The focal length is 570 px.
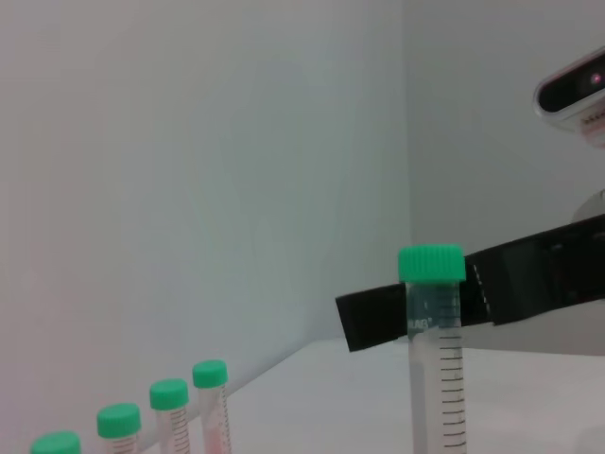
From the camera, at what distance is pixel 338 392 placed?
0.603m

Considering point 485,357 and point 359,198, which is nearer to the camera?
point 485,357

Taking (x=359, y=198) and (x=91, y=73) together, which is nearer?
(x=91, y=73)

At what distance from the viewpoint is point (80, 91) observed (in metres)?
0.479

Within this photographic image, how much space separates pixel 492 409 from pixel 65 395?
1.213 feet

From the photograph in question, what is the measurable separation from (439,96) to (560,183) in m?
0.284

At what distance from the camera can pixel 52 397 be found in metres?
0.443

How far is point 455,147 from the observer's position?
44.90 inches

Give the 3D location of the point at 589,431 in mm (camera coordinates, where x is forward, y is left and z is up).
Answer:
(476, -240, -166)

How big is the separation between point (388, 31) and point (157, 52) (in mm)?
692

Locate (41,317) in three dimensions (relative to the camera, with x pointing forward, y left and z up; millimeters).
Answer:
(438, 192, -66)

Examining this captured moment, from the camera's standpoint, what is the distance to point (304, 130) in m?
0.816

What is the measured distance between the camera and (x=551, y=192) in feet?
3.456

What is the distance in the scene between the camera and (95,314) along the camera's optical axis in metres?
0.482

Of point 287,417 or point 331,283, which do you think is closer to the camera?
point 287,417

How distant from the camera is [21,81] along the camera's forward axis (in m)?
0.432

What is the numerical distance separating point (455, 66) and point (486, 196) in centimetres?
26.1
